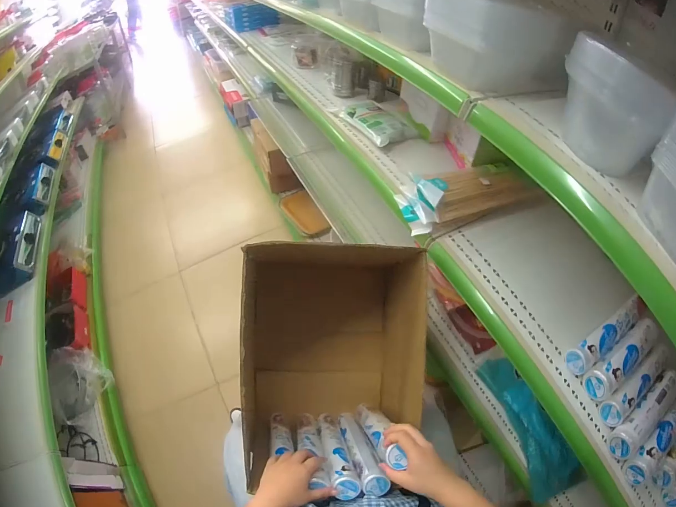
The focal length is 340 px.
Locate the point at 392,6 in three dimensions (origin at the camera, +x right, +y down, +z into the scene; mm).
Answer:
(77, -378, 415)

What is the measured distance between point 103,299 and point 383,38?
158.7cm

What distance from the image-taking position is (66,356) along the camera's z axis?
3.030 ft

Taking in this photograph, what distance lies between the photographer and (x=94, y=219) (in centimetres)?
155.3

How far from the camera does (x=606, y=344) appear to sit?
1.321ft

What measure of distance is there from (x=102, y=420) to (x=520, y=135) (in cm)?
142.9

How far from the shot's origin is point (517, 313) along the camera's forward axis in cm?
49.0

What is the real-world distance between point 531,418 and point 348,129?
773 mm

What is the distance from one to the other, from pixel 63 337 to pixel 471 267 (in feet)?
4.691

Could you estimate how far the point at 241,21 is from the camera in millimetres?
1297

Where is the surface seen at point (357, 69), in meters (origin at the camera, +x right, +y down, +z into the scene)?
(0.053, -0.538, 0.892)

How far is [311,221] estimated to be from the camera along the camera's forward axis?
4.598ft

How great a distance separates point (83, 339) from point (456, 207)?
53.73 inches

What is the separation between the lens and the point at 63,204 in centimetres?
147.1

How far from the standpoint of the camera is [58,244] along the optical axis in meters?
1.289

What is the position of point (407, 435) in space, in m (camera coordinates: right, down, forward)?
(0.091, 0.245, 0.404)

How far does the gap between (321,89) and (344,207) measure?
1.202 ft

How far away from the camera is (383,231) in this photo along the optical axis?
932 millimetres
